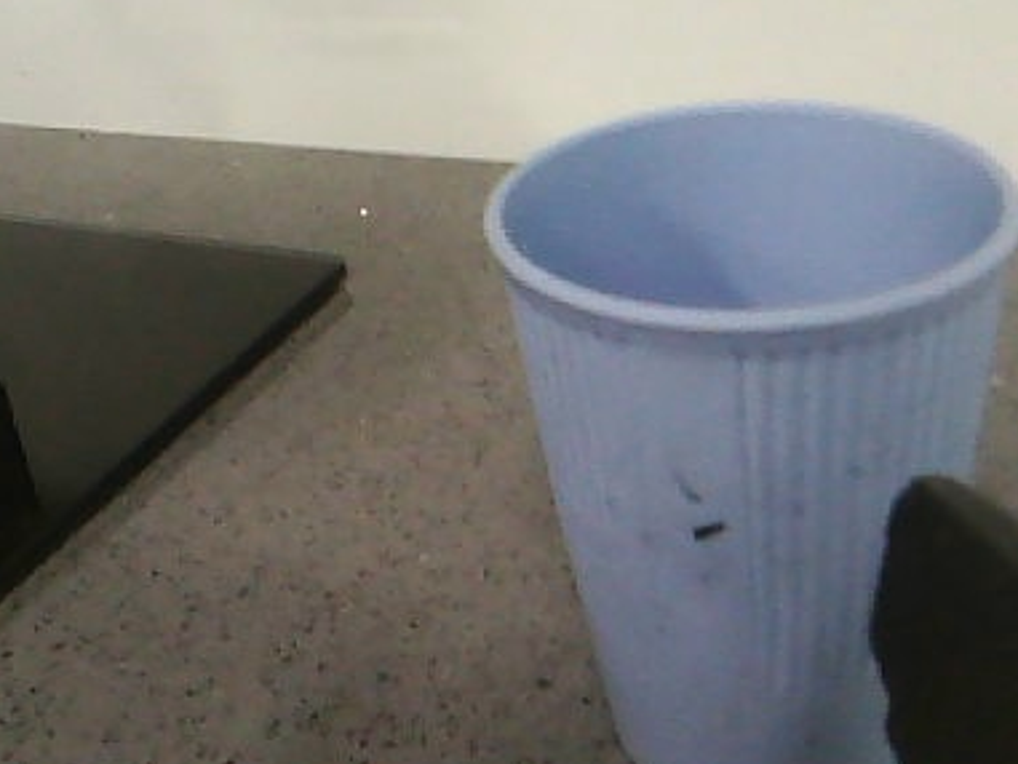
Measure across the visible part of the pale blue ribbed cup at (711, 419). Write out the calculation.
Physical span ≈ 12.3 cm
Edge pixels: (637, 762), (780, 102)
Apparent span = √((780 - 637)² + (762 - 102)²) = 675 px
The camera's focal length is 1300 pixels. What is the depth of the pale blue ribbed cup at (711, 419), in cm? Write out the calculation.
Distance from the camera = focal length × physical span / apparent span = 1300 × 12.3 / 675 = 23.7 cm
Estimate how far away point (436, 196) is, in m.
0.495
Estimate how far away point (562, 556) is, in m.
0.302
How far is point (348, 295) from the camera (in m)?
0.435
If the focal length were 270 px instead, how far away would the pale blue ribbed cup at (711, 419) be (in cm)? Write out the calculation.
Distance from the camera = focal length × physical span / apparent span = 270 × 12.3 / 675 = 4.9 cm
